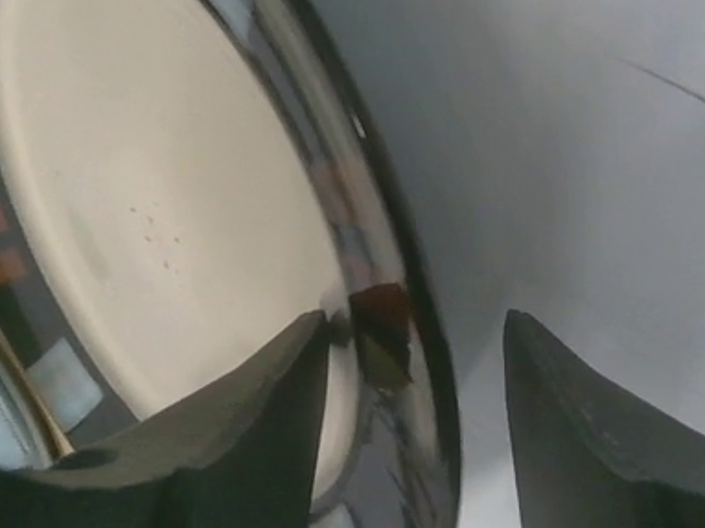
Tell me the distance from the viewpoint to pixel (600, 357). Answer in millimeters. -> 156
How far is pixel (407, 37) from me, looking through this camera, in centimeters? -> 15
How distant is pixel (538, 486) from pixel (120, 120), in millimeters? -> 146
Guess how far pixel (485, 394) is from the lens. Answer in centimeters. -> 18
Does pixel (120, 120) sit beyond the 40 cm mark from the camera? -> no
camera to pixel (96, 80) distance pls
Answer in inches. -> 8
